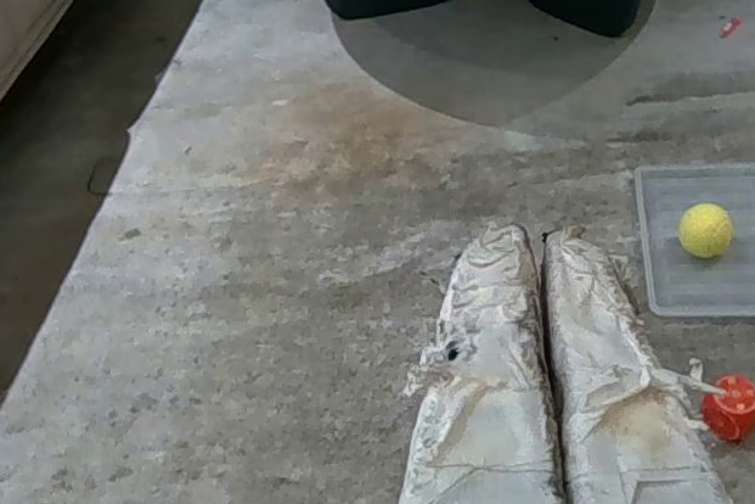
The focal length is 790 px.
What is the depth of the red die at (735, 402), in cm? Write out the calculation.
Actual size ≈ 6.5 cm
Opposite edges: (712, 433), (751, 382)
Apparent size = √((751 − 712)² + (433 − 382)²) = 64 px
Distance from the camera = focal length × actual size ÷ apparent size = 790 × 6.5 ÷ 64 = 80.2 cm
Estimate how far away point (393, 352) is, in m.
0.930
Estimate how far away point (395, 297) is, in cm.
99.0
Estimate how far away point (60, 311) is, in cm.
102.8
